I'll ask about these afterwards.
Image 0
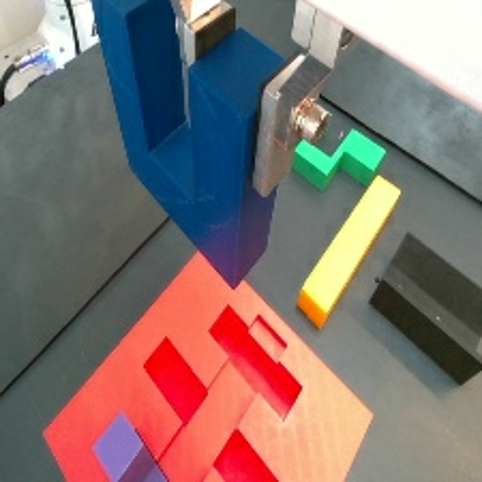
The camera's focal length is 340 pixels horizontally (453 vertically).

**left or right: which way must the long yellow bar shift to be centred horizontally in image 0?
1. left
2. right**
1

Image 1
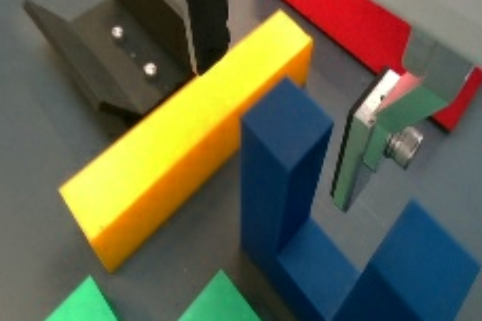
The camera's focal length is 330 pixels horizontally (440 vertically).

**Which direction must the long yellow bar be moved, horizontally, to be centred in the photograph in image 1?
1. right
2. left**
1

